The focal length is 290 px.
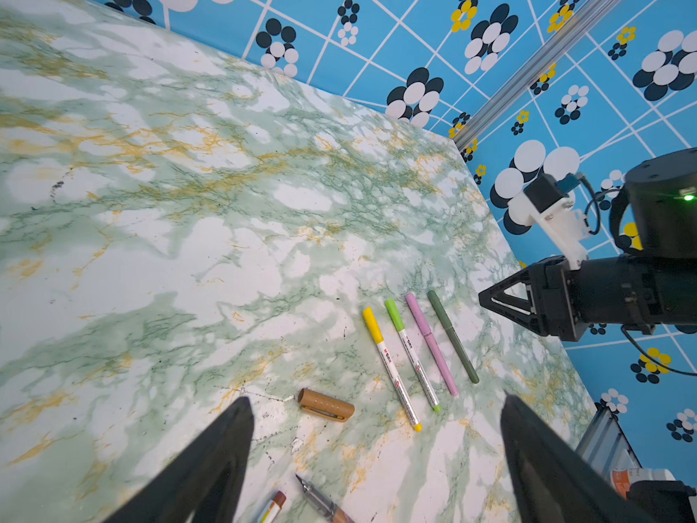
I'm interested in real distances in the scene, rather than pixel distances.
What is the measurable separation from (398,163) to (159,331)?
481 millimetres

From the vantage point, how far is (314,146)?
464mm

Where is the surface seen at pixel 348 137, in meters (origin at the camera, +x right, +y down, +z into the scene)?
(0.003, -0.213, 0.524)

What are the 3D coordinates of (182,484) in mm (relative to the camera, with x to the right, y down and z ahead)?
(-35, 44, 69)

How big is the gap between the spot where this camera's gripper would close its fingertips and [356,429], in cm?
23.8

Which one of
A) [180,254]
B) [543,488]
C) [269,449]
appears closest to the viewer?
[543,488]

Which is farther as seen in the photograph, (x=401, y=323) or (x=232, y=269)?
(x=401, y=323)

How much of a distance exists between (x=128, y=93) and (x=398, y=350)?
413mm

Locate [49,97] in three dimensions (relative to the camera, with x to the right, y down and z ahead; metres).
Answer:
(-0.273, -0.141, 0.291)

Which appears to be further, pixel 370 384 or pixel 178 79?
pixel 178 79

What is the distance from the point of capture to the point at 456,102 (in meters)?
0.721

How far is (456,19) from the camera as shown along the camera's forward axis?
53.5 centimetres

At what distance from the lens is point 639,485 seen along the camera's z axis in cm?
35.9

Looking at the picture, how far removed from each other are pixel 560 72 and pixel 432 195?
450 mm

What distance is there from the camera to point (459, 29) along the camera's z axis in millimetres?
556

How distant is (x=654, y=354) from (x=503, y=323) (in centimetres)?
32.7

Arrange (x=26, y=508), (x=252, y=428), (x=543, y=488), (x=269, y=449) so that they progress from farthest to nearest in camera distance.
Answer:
(x=269, y=449)
(x=26, y=508)
(x=252, y=428)
(x=543, y=488)

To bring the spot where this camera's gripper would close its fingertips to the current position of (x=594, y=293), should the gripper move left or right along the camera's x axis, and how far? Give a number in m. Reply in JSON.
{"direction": "right", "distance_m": 0.208}

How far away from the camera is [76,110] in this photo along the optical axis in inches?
11.71

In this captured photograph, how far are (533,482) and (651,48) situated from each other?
0.853m

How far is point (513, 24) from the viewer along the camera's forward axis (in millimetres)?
575

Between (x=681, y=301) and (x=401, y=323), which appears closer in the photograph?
(x=681, y=301)

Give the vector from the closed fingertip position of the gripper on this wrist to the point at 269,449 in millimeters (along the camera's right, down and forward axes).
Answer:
(-73, 101, 166)

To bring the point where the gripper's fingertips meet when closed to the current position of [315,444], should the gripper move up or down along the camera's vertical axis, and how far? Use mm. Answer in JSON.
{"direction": "down", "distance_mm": 110}

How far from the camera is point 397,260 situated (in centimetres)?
45.1

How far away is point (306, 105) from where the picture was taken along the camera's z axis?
0.500m

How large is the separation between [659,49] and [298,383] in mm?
867
